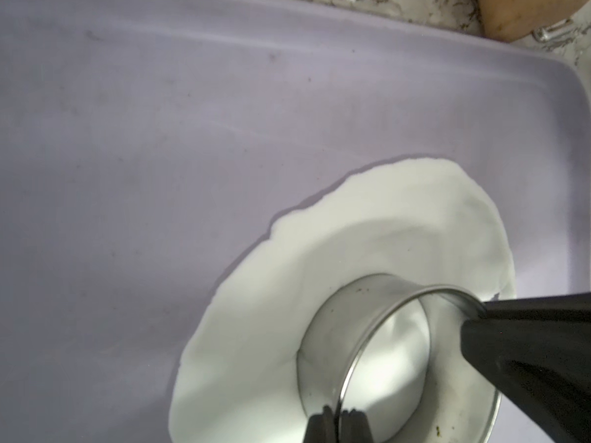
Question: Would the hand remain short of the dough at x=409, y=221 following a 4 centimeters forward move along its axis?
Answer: Yep.

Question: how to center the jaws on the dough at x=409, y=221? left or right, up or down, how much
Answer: Right by 3.2 centimeters, then up by 3.1 centimeters.

